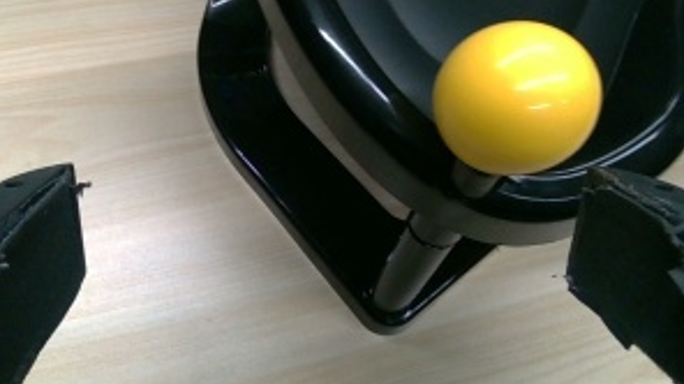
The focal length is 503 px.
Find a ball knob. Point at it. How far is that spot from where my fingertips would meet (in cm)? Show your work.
Where the fingertips would meet: at (321, 188), depth ~ 11.4 cm
Ball knob: at (516, 97), depth ~ 9.3 cm
Ahead = object depth - fingertip depth = 9.3 - 11.4 = -2.1 cm
Right of the fingertips ~ 3.5 cm
Down from the fingertips ~ -1.8 cm
Distance = sqrt(ahead**2 + right**2 + down**2) = sqrt((-2.1)**2 + 3.5**2 + (-1.8)**2) = 4.5 cm
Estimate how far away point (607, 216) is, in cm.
8.1
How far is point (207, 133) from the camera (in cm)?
26.3
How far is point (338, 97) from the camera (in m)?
0.12
